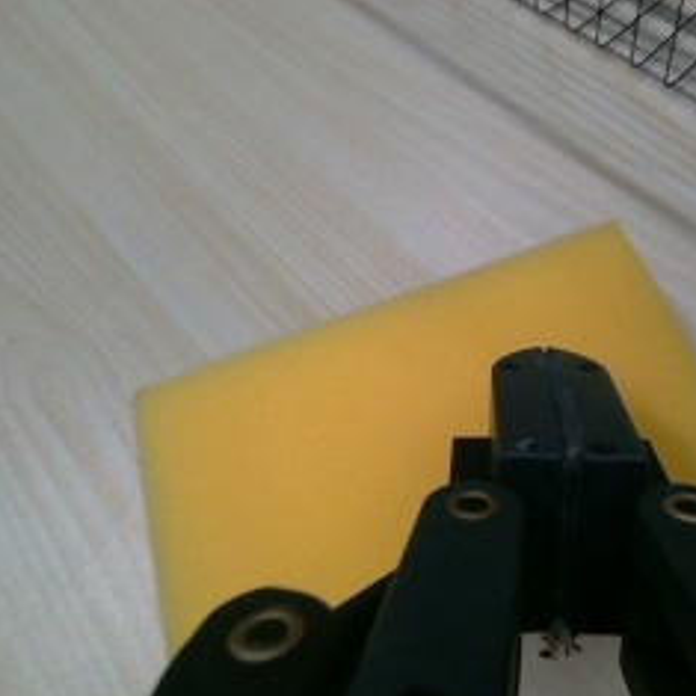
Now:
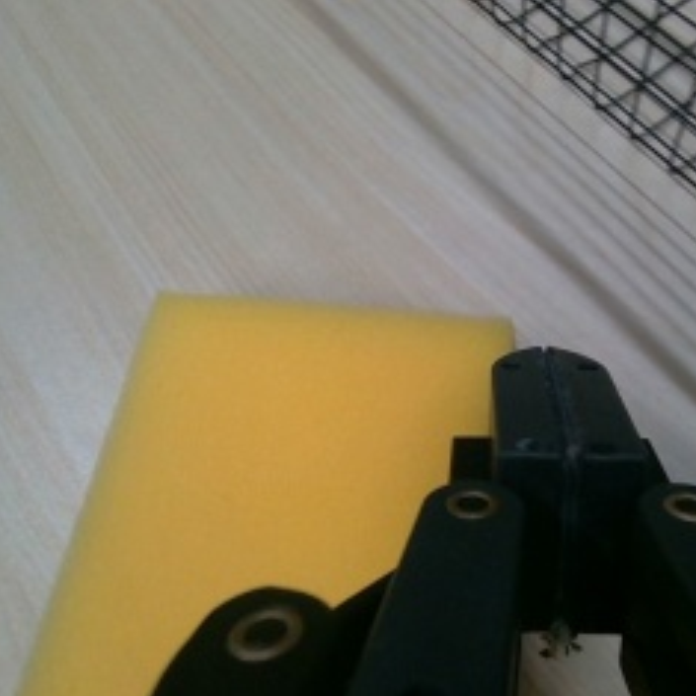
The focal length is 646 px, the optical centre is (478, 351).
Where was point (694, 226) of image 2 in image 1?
[589, 64]
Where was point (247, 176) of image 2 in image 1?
[249, 70]
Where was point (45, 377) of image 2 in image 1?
[102, 215]
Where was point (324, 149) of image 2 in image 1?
[307, 47]
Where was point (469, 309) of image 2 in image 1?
[425, 134]
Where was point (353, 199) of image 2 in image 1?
[332, 76]
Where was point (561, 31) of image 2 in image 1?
out of view
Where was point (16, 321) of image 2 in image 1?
[75, 182]
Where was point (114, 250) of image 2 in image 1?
[149, 128]
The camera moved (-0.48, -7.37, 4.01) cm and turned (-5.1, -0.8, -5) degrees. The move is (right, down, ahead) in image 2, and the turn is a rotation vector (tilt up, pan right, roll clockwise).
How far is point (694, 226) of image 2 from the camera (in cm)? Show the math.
Match in image 1: (589, 64)
Lens distortion: small
With the camera's turn undone = (589, 64) rotated by (5.1, 0.8, 5) degrees = (632, 3)
Disparity in y = 3 − 226 = -223 px
Pixels from centre = 3 − 351 = -348 px
Depth = (focal length × move down − pixels from centre × move ahead) ÷ disparity = (646 × (-7.37) − (-348) × 4.01) ÷ (-223) = (-4761.02 − (-1395.48)) ÷ (-223) = -3365.54 ÷ (-223) = 15.1 cm
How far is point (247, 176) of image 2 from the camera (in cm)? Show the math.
Match in image 1: (249, 70)
Lens distortion: small
With the camera's turn undone = (249, 70) rotated by (5.1, 0.8, 5) degrees = (278, -19)
Disparity in y = -19 − 176 = -195 px
Pixels from centre = -19 − 351 = -370 px
Depth = (focal length × move down − pixels from centre × move ahead) ÷ disparity = (646 × (-7.37) − (-370) × 4.01) ÷ (-195) = (-4761.02 − (-1483.7)) ÷ (-195) = -3277.32 ÷ (-195) = 16.8 cm
